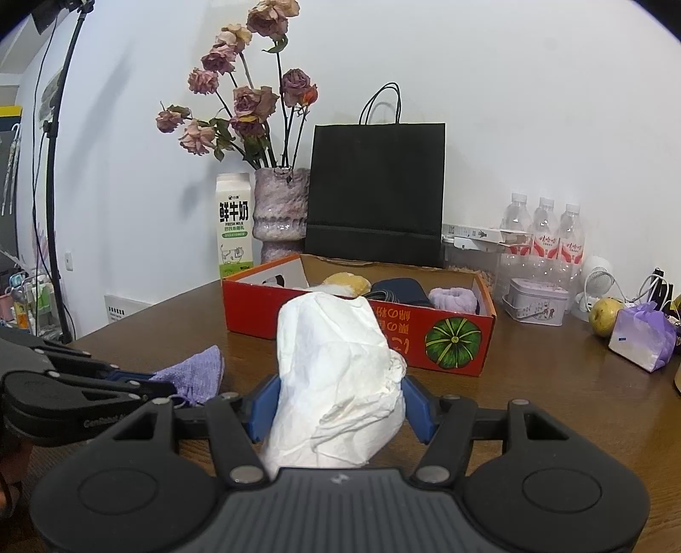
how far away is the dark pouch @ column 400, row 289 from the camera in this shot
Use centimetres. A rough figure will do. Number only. 41
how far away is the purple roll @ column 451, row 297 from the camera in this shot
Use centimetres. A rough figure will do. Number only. 38
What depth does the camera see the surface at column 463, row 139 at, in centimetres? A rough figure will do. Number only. 55
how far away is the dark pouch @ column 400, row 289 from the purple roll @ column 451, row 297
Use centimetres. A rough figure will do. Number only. 7
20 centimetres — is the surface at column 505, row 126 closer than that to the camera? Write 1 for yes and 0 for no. 0
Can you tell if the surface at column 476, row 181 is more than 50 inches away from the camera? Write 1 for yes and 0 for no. 0
